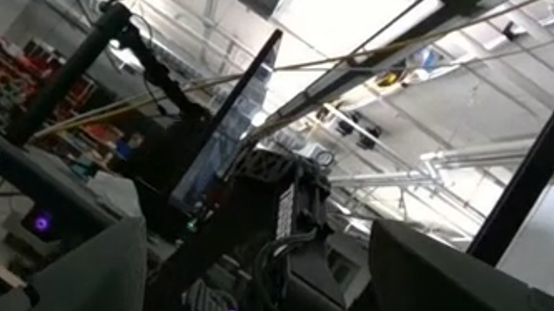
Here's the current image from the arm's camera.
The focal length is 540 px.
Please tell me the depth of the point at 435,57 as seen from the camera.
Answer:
4.240 metres
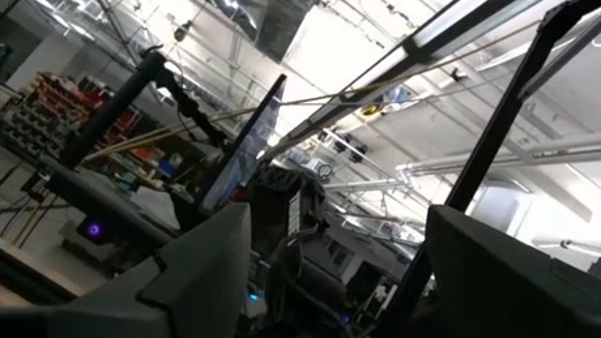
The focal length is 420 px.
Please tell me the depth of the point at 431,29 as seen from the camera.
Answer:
2.267 metres
